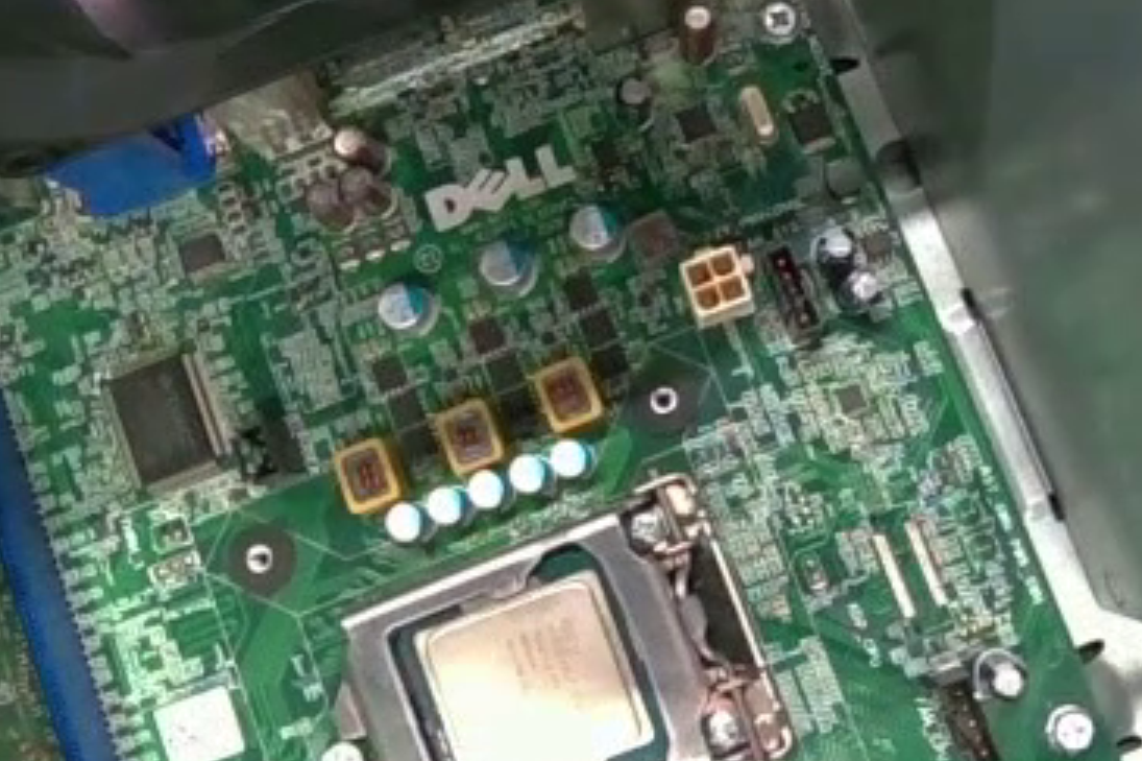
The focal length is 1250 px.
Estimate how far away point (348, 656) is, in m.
0.21
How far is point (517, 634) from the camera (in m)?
0.21
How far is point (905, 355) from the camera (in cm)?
21.6
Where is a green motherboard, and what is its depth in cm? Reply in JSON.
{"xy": [520, 502], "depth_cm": 21.4}
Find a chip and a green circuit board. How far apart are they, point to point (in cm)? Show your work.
Chip: at (167, 418), depth ≈ 21.6 cm
Green circuit board: at (223, 314), depth ≈ 22.0 cm
Difference in the image plane ≈ 2.0 cm
Depth difference = 22.0 − 21.6 = 0.4 cm
Straight-line distance = √(difference in the image plane² + depth difference²) = √(2.0² + 0.4²) = 2.0 cm
